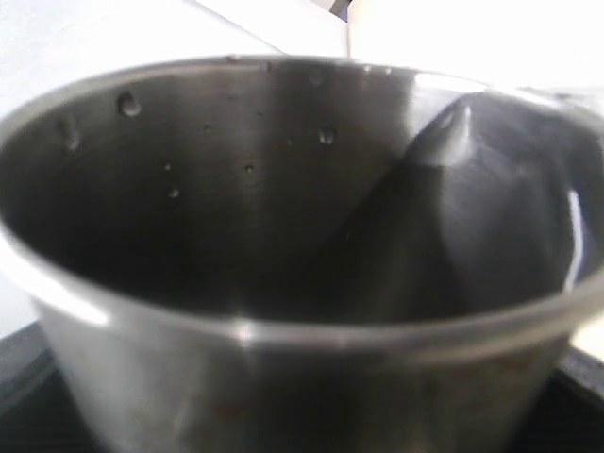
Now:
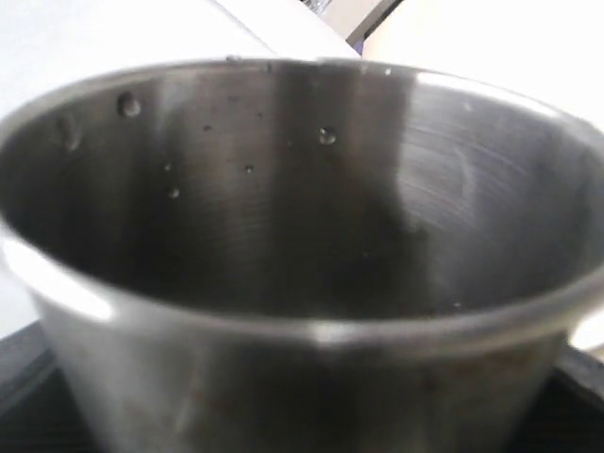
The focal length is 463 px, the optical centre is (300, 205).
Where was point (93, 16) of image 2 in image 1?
[71, 41]
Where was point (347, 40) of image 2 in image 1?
[331, 9]
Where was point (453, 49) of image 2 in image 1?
out of view
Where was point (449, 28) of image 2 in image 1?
out of view
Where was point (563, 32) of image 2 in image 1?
out of view
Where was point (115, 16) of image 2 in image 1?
[93, 37]
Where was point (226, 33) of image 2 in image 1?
[206, 29]
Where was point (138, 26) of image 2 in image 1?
[117, 42]
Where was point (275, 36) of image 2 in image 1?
[255, 21]
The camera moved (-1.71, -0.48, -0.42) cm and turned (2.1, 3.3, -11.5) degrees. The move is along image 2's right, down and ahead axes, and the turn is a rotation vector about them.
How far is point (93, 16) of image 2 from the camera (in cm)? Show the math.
Same point in image 1: (71, 41)
Lens distortion: small
Corrected for the turn = (71, 41) rotated by (-2.1, -3.3, 11.5) degrees = (77, 10)
Shift in x = 77 - 93 = -16 px
Pixels from centre = 77 - 300 = -223 px
Depth = (focal length * move right - pixels from centre * move ahead) / shift = (463 * (-1.71) - (-223) * (-0.42)) / (-16) = (-791.73 - 93.66) / (-16) = -885.39 / (-16) = 55.3 cm
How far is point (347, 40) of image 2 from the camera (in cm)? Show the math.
Same point in image 1: (331, 9)
Lens distortion: small
Corrected for the turn = (331, 9) rotated by (-2.1, -3.3, 11.5) degrees = (340, 37)
Shift in x = 340 - 347 = -7 px, too small to triangulate
Estimated depth: about 105.8 cm
